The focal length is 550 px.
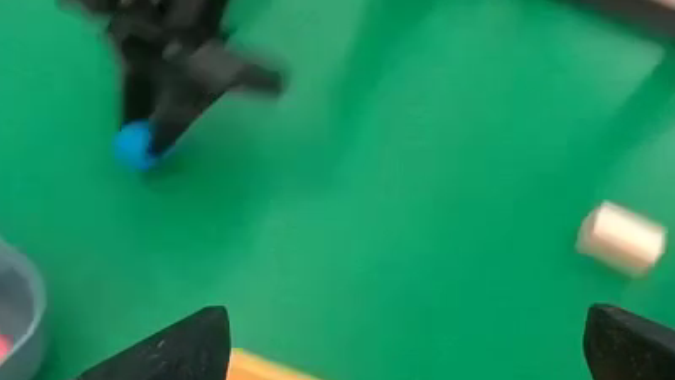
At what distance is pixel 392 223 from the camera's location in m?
0.449

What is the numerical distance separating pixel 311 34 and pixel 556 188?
278mm

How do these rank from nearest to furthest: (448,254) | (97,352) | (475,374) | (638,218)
(97,352), (475,374), (448,254), (638,218)

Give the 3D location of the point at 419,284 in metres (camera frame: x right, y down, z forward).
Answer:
(0.064, 0.074, 0.422)

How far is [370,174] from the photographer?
0.472 metres

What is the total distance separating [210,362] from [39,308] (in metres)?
0.231

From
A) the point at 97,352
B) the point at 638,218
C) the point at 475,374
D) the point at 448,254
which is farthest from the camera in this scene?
the point at 638,218

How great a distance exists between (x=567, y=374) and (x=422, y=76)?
0.308 m

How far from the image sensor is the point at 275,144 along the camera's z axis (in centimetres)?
46.9

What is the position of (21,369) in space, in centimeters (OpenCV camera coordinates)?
(-16.9, 9.6, 28.8)

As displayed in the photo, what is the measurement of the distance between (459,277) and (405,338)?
7.3 centimetres

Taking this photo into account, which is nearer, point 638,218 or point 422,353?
point 422,353

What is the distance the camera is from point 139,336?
0.356 m

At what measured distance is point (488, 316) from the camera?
419 mm

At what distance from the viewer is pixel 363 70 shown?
540 mm

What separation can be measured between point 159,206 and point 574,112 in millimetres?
424

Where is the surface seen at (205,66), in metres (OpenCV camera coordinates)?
(-0.079, -0.073, 0.337)

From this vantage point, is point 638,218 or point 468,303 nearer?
point 468,303

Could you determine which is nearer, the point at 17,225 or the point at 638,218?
the point at 17,225

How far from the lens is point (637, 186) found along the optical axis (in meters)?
0.534

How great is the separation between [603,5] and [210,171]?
53.1 centimetres

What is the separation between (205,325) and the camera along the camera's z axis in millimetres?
91

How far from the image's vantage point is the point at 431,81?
1.807 feet
